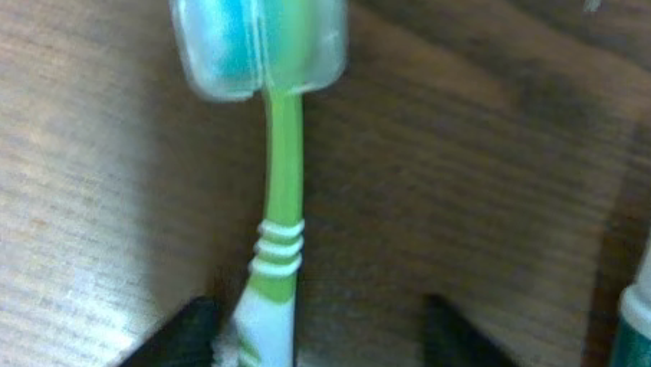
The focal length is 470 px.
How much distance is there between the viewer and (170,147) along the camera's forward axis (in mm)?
89

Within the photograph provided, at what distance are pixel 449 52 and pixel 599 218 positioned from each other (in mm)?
45

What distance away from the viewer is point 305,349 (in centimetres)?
10.0

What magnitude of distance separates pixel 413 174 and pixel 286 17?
1.55 inches

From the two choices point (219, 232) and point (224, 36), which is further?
point (219, 232)

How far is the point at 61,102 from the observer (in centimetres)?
8.6

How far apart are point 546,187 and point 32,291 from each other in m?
0.107

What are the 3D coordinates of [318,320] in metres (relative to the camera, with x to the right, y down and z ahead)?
(-0.002, 0.028, 0.099)

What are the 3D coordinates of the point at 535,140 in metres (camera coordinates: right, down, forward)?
(0.040, -0.008, 0.090)

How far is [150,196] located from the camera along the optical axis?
0.300 feet

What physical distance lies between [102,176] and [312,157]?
42 millimetres

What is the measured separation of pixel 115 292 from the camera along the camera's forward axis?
0.317 feet

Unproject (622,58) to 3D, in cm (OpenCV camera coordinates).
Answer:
(5.5, -2.3, 8.6)

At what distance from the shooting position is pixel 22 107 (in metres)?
0.086

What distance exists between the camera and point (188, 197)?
92mm

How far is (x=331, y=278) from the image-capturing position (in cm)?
9.6

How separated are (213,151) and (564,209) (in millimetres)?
69

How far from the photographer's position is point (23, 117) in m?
0.087
